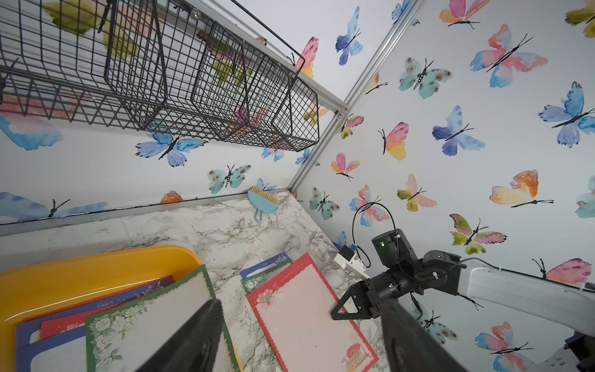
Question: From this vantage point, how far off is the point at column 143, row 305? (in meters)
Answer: 0.330 m.

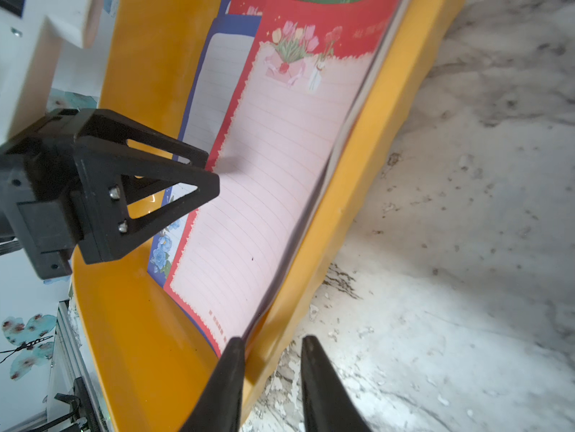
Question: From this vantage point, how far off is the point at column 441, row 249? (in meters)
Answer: 0.126 m.

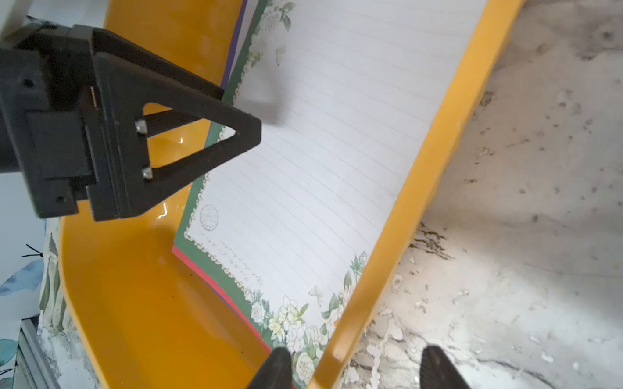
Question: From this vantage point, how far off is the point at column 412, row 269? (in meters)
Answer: 0.154 m.

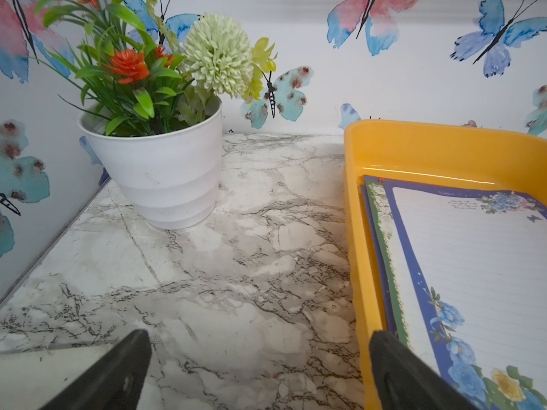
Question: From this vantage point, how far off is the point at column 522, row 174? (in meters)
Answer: 0.306 m.

